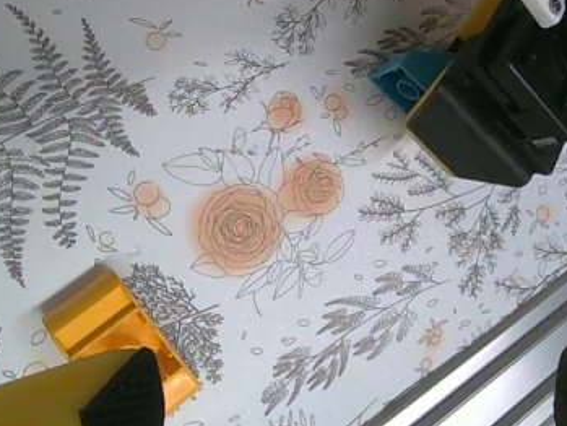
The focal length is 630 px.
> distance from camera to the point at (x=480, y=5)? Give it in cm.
Looks like 28.8 cm.
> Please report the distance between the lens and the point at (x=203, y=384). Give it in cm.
That's 28.8 cm.
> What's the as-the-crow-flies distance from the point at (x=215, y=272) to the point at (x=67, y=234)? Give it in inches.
Close to 2.5 in.
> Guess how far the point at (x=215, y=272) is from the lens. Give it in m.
0.289 m.
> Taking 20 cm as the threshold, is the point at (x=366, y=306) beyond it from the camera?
yep
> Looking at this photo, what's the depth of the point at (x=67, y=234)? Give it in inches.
10.6 in, roughly.
